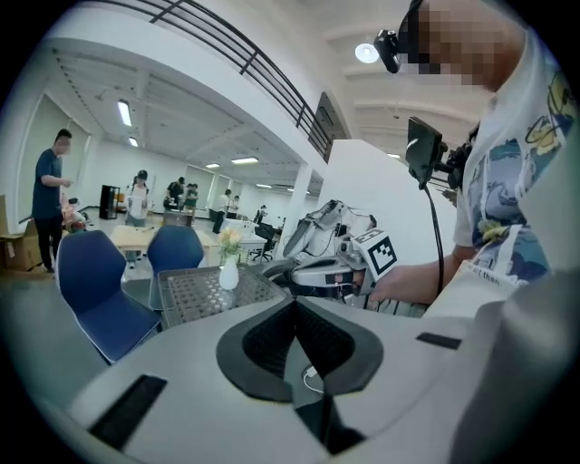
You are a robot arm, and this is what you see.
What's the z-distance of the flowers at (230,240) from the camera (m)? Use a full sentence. Seen from the camera, the flowers at (230,240) lies at a depth of 0.62 meters.
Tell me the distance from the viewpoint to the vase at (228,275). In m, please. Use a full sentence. From the viewpoint of this photo, the vase at (228,275) is 0.67 meters away.
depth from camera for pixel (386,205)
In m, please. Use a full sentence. Pixel (386,205) appears at a camera distance of 2.91 meters.
